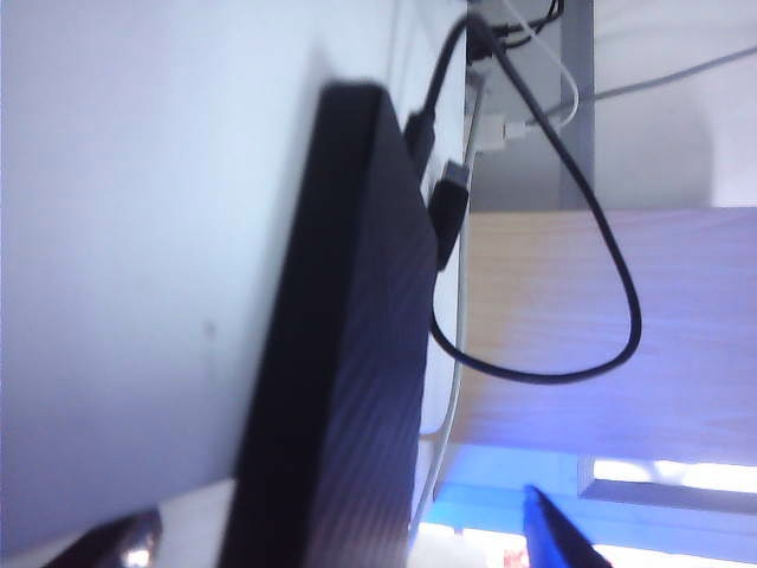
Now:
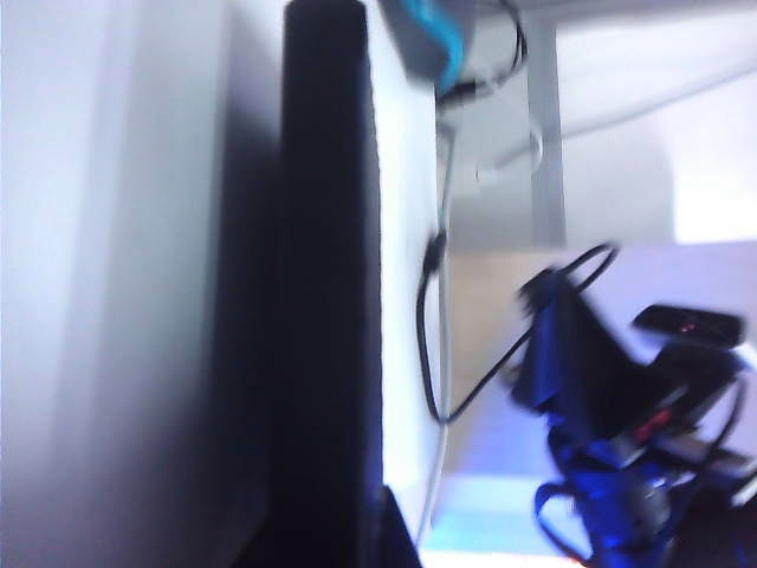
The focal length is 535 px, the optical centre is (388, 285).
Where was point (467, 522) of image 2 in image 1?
[469, 496]
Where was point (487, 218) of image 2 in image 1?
[511, 180]
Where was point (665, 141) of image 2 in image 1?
[707, 106]
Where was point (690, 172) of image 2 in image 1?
[731, 141]
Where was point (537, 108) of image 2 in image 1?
[571, 65]
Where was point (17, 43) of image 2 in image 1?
out of view
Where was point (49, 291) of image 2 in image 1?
out of view
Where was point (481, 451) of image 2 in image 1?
[491, 420]
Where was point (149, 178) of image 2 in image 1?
out of view
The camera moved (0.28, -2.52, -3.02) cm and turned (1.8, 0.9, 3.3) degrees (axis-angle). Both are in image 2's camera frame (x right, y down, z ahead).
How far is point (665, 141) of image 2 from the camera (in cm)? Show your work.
Match in image 1: (707, 106)
Lens distortion: small
With the camera's turn undone = (707, 106) rotated by (-1.8, -0.9, -3.3) degrees = (682, 109)
Disparity in y = 109 − 141 = -32 px
Pixels from centre = 109 − 285 = -176 px
Depth = (focal length × move down − pixels from centre × move ahead) ÷ disparity = (535 × (-2.52) − (-176) × (-3.02)) ÷ (-32) = (-1348.2 − 531.52) ÷ (-32) = -1879.72 ÷ (-32) = 58.7 cm
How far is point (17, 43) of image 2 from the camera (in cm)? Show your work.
Match in image 1: out of view, so can't triangulate
Depth ≈ 6.1 cm
